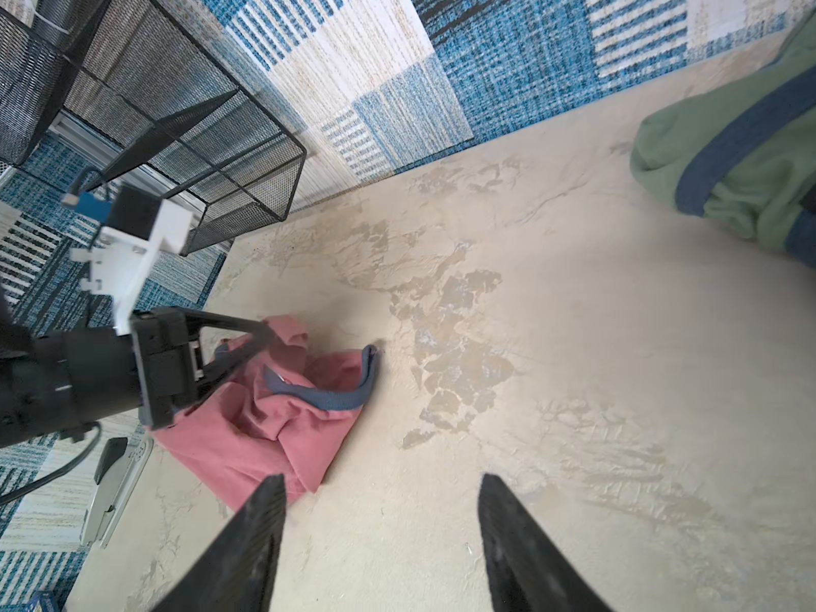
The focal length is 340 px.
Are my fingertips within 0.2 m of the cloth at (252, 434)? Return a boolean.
false

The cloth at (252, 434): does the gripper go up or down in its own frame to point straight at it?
down

